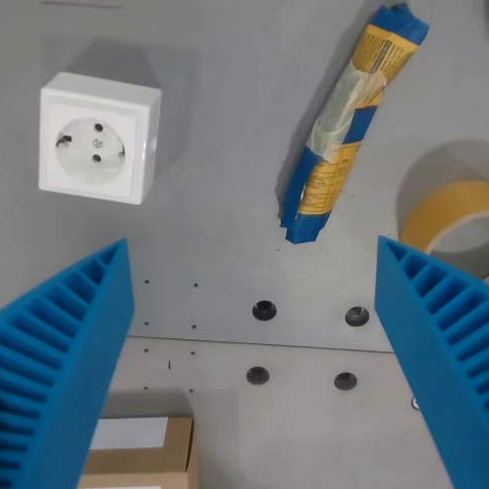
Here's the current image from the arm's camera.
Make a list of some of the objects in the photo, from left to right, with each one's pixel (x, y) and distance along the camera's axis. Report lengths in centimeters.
1. white power socket: [98, 137]; 37.2 cm
2. brown cardboard box: [174, 465]; 45.5 cm
3. blue and yellow packet: [394, 34]; 34.5 cm

